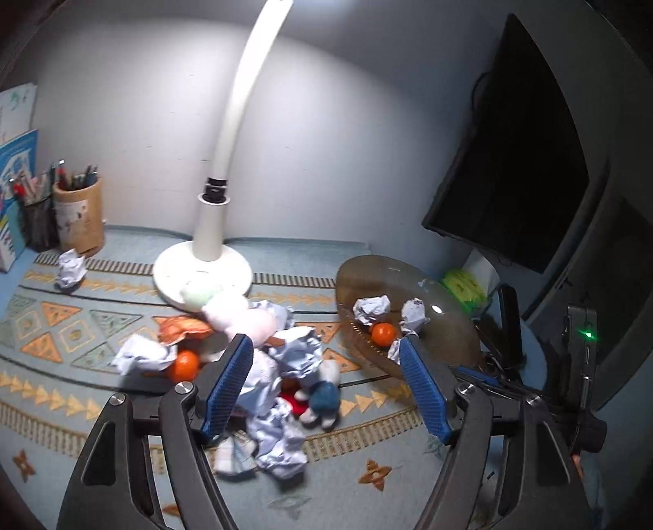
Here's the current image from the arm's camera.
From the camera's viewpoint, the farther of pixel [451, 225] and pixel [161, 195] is pixel [451, 225].
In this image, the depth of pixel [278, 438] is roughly 18.6 centimeters.
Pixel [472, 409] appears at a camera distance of 6.3 centimeters.
